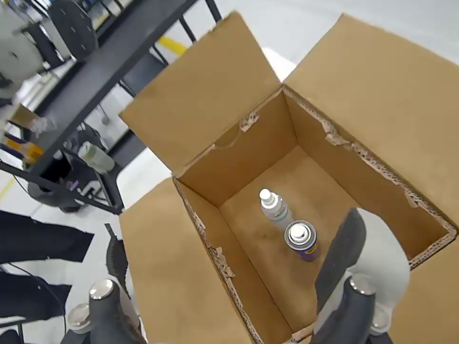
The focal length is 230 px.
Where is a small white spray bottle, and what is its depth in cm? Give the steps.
Pixel: (274, 206)
Opposite edges: (266, 216), (283, 200)
Span in the image = √((283 - 266)² + (216 - 200)²) = 23 px
Real span ≈ 3.7 cm
Depth = focal length · real span / span in the image = 230 · 3.7 / 23 = 37.0 cm
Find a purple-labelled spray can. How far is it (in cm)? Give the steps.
Pixel: (301, 236)
Opposite edges: (294, 250), (315, 229)
Span in the image = √((315 - 294)² + (250 - 229)²) = 30 px
Real span ≈ 4.1 cm
Depth = focal length · real span / span in the image = 230 · 4.1 / 30 = 31.4 cm
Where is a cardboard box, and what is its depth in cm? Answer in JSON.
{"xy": [375, 122], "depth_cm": 26.4}
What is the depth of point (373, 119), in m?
0.266
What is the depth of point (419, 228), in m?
0.254
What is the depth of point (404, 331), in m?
0.173
